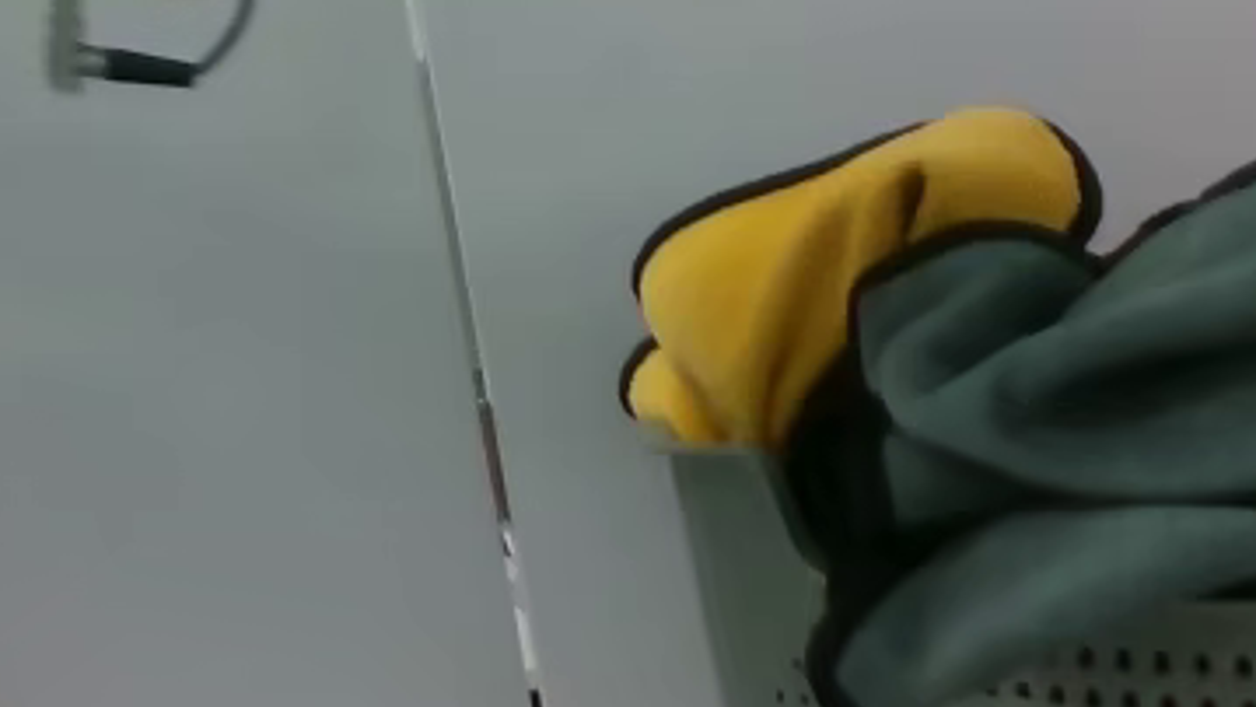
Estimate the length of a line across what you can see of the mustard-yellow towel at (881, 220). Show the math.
Physical size ≈ 14.4 cm
Opposite edges: (631, 409), (1026, 112)
Size in the image = √((1026 − 631)² + (409 − 112)²) = 494 px
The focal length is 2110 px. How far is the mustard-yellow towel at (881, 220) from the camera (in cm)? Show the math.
Depth = focal length × physical size / size in the image = 2110 × 14.4 / 494 = 61.5 cm
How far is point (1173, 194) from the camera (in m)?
0.760
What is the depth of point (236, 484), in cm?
76.1
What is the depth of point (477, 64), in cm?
75.6
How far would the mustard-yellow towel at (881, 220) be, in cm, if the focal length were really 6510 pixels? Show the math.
Depth = focal length × physical size / size in the image = 6510 × 14.4 / 494 = 189.8 cm
